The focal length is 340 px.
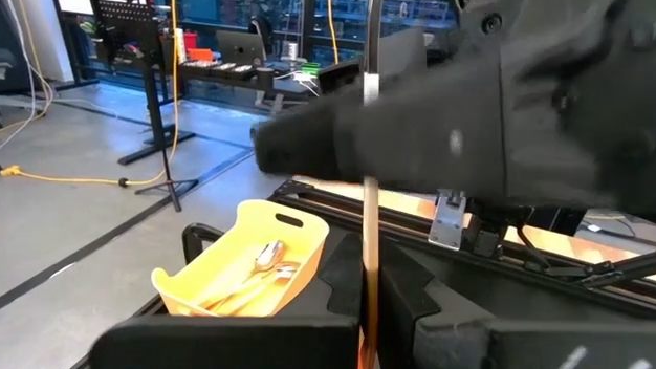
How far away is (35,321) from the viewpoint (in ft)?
4.251

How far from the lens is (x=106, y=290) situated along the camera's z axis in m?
1.450

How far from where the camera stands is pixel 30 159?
2.419m

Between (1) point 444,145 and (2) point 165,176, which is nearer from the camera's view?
(1) point 444,145

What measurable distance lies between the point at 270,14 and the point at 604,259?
11.163 ft

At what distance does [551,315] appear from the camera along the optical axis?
45.2 cm

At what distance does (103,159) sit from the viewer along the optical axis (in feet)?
8.259

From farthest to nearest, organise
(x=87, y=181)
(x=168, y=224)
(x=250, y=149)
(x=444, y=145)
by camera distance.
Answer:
(x=250, y=149), (x=87, y=181), (x=168, y=224), (x=444, y=145)

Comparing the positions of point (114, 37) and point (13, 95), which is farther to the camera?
point (13, 95)

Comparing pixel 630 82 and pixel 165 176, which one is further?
pixel 165 176

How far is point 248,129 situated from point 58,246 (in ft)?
6.224

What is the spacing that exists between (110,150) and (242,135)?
1.058 m

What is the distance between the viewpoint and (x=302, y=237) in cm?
49.5

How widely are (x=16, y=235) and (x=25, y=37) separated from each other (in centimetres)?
272.6

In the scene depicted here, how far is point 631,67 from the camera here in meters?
0.076

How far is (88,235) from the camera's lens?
5.774 feet

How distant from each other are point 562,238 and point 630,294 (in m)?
0.143

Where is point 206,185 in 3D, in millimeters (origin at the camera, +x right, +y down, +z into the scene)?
(-831, 4, 2328)

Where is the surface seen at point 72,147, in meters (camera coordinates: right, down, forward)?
(-2.007, -0.292, 2.648)

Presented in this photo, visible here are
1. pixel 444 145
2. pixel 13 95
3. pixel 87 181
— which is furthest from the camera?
pixel 13 95

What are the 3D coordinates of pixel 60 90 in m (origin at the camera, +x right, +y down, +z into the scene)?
(-2.959, -1.036, 3.727)

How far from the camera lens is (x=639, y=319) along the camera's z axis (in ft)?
1.516
